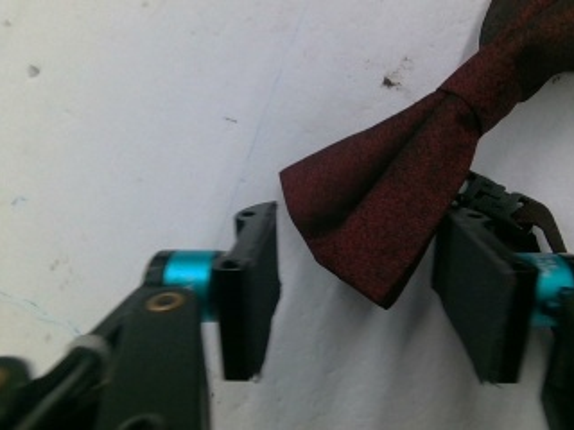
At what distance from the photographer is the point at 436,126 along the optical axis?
0.310 feet

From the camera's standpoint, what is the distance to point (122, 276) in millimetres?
147

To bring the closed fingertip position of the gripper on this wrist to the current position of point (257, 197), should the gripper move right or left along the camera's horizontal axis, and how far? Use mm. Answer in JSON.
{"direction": "left", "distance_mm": 29}

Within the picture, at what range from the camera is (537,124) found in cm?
11.1

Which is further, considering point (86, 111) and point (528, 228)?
point (86, 111)

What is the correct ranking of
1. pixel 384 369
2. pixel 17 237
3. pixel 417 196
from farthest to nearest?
pixel 17 237, pixel 384 369, pixel 417 196

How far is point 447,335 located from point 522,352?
0.043m

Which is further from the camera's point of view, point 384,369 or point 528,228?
point 384,369

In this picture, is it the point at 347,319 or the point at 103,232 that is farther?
the point at 103,232

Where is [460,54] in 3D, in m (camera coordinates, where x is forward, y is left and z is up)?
(0.122, -0.056, 0.052)

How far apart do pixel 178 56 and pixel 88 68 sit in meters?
0.043

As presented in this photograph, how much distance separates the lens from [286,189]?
10.7 cm

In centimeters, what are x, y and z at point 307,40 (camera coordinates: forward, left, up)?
(14.1, -0.8, 6.3)

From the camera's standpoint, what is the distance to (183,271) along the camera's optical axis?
8.2 cm

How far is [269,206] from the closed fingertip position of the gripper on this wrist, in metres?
0.026

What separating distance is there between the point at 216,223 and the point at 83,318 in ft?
0.203

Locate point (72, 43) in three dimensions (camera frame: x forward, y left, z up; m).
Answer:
(0.177, 0.093, 0.075)

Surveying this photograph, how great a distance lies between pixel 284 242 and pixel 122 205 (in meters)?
0.067

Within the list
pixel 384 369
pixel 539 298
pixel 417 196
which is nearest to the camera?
pixel 539 298

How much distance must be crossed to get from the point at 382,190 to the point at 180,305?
0.056 m

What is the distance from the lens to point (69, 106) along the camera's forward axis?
171 mm

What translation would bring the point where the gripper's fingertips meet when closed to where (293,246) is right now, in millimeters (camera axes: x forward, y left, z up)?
(16, 17, -3)

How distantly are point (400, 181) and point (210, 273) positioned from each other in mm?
52

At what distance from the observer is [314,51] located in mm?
139

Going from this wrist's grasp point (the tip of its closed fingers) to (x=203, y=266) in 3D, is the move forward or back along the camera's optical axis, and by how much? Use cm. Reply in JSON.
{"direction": "back", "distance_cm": 3.0}

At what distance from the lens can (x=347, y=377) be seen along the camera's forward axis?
0.379ft

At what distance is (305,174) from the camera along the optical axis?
0.354 ft
